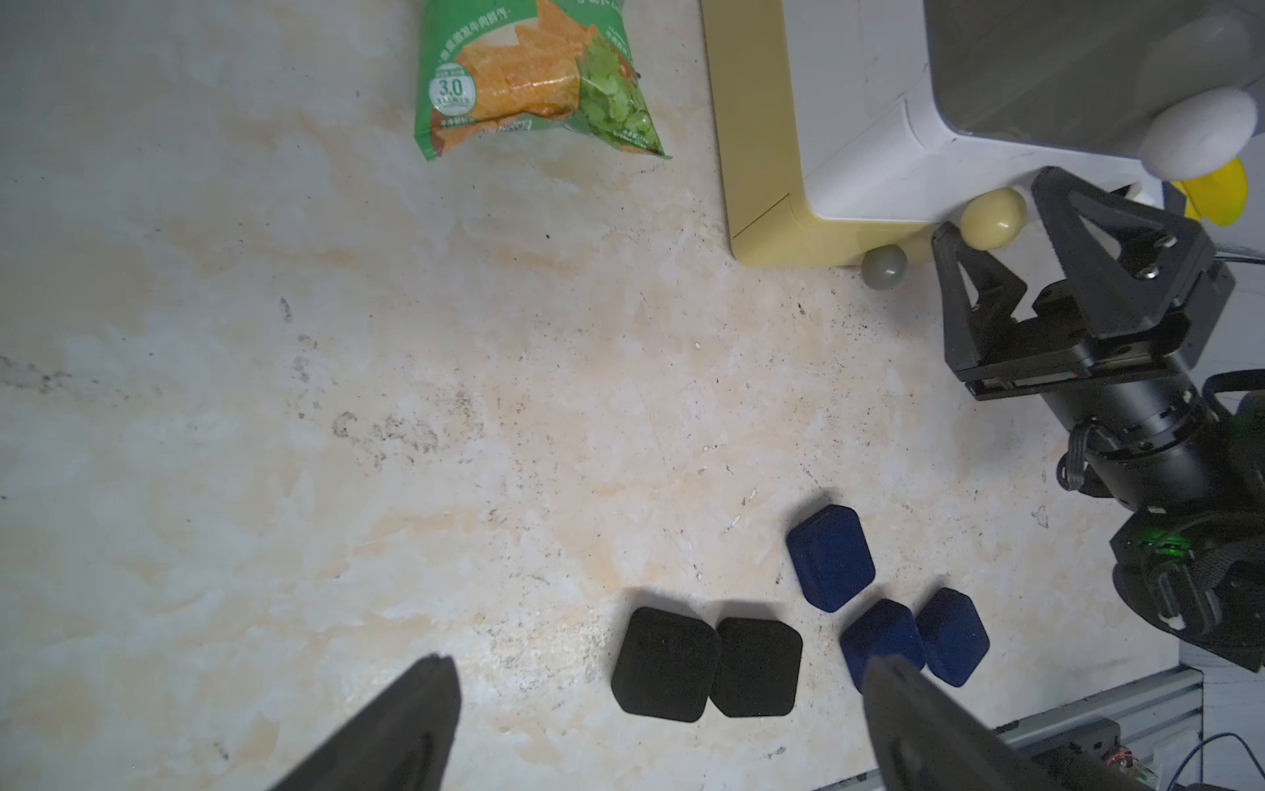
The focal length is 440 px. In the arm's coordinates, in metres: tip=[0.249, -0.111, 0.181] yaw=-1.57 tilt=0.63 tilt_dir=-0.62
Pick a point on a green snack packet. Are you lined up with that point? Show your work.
Green snack packet: at (524, 64)
Where the gripper would land, going straight down: (530, 521)
Error right in the picture ≈ -0.012 m
Error up in the picture ≈ 0.205 m
Picture right, in the arm's axes = (cos(yaw), sin(yaw)) = (cos(-1.57), sin(-1.57)) = (0.001, -1.000)
Picture up, in the arm's axes = (-sin(yaw), cos(yaw)) = (1.000, 0.001)
Move = error right * picture right + error up * picture up = -0.012 * (0.001, -1.000) + 0.205 * (1.000, 0.001) = (0.205, 0.012) m
New position = tip + move = (0.249, -0.111) + (0.205, 0.012) = (0.454, -0.099) m
Distance to move = sqrt(0.205^2 + 0.012^2) = 0.205 m
Lined up (within 0.02 m)? 0.205 >= 0.02, so no
